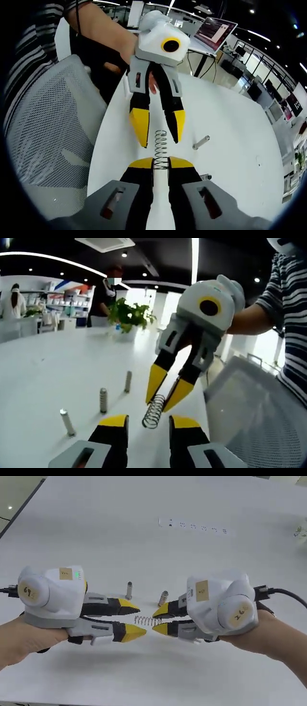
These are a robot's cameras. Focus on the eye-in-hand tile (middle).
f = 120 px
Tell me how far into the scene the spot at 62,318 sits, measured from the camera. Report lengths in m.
2.207
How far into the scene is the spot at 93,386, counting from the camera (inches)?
11.0
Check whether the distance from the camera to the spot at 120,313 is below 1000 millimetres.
Yep
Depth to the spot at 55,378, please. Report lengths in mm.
255
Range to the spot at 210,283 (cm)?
11.4
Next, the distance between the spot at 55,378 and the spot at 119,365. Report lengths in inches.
9.8
